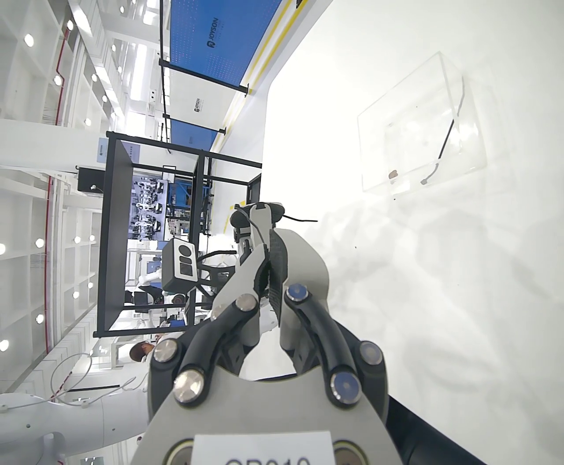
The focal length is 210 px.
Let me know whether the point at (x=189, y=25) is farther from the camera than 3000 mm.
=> No.
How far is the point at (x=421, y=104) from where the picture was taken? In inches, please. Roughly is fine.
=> Approximately 8 in.
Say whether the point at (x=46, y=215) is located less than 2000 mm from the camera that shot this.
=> No.
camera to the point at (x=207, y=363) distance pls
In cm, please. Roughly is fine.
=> Approximately 6 cm.
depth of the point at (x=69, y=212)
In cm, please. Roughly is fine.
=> Approximately 395 cm.
